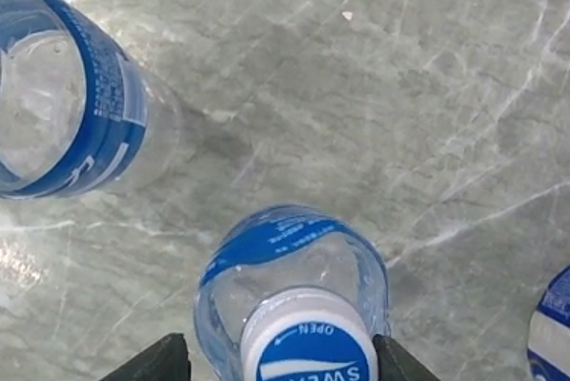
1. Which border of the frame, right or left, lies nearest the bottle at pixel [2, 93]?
Left.
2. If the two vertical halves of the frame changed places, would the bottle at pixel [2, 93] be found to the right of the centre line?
Yes.
